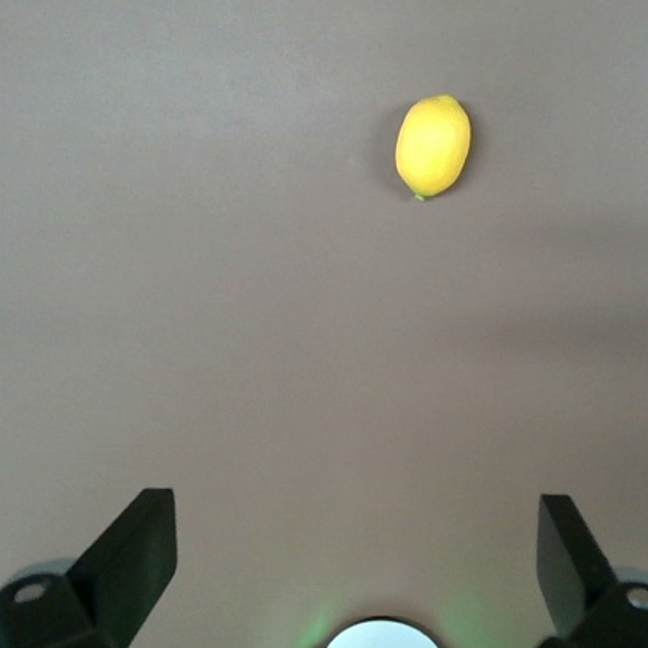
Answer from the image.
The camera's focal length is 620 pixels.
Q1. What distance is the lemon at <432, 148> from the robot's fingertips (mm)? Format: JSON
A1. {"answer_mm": 401}

